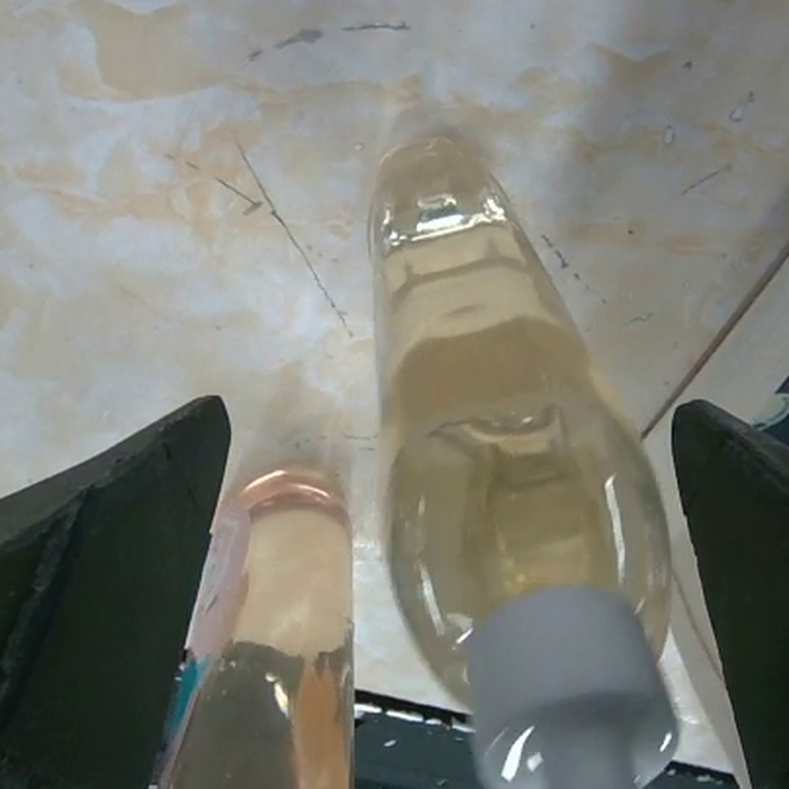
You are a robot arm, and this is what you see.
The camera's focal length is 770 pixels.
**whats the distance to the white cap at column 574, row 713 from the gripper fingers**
62 mm

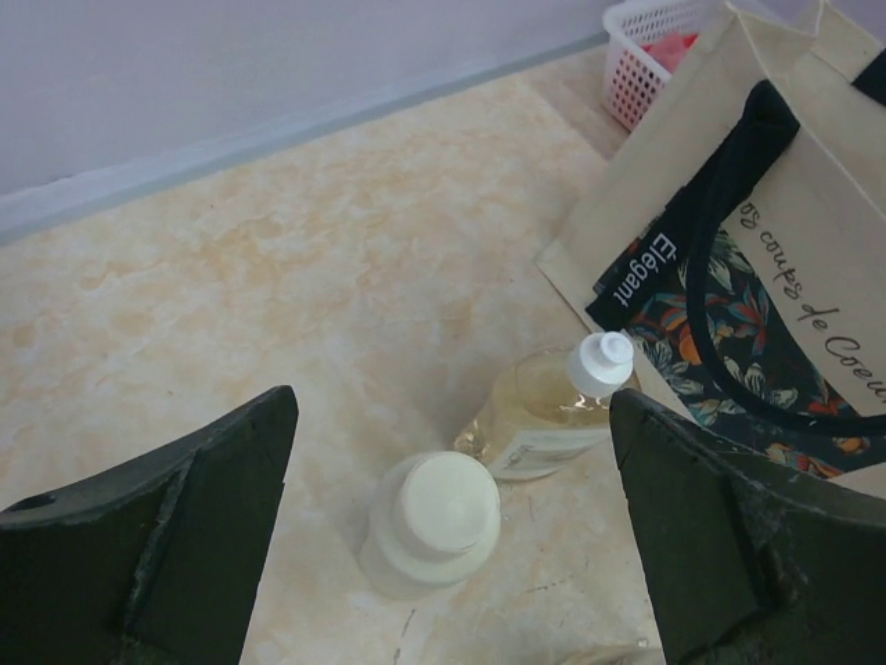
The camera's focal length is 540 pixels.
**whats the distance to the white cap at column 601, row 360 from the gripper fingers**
145 mm

